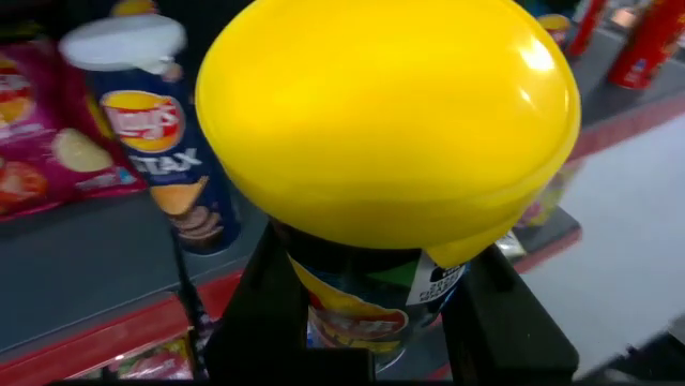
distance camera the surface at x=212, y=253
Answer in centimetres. 32.6 centimetres
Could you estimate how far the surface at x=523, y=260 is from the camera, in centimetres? 83.8 centimetres
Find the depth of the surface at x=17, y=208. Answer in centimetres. 35.8 centimetres
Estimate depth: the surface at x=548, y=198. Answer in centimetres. 82.9 centimetres
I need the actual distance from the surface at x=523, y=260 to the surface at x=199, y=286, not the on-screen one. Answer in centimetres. 77.7 centimetres
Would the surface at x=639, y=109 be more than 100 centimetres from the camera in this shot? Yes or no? no
